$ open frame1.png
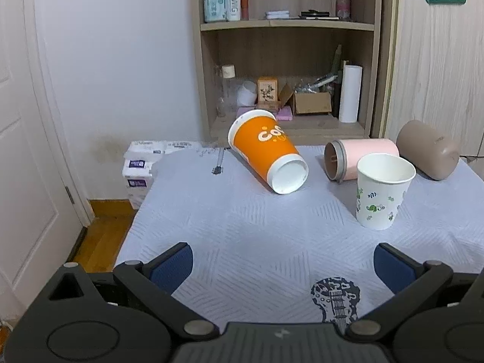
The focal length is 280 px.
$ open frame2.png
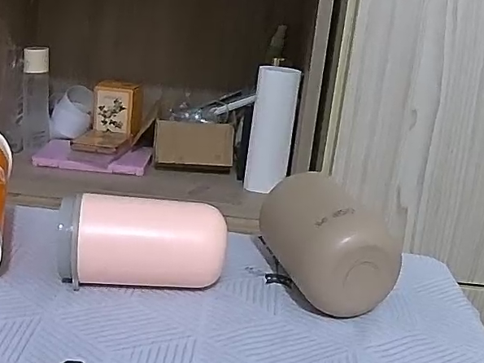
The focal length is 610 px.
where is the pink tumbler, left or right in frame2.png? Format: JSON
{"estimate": "left"}
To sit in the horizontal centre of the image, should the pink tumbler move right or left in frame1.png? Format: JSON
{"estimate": "left"}
